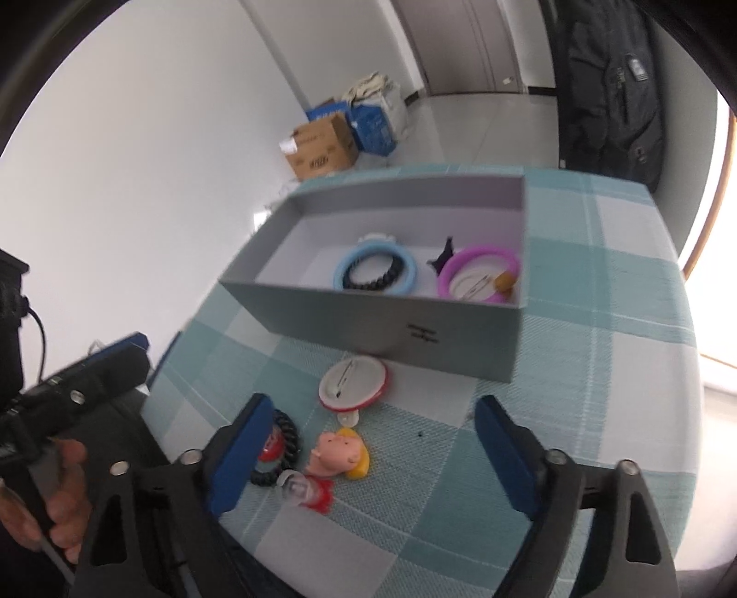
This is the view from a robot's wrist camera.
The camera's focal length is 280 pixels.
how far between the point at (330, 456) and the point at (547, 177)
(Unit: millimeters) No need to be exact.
294mm

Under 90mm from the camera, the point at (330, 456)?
no

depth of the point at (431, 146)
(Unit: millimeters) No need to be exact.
1227mm

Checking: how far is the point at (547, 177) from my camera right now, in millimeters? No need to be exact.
216mm

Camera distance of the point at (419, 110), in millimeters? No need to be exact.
1683mm

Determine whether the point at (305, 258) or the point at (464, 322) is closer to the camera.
the point at (464, 322)

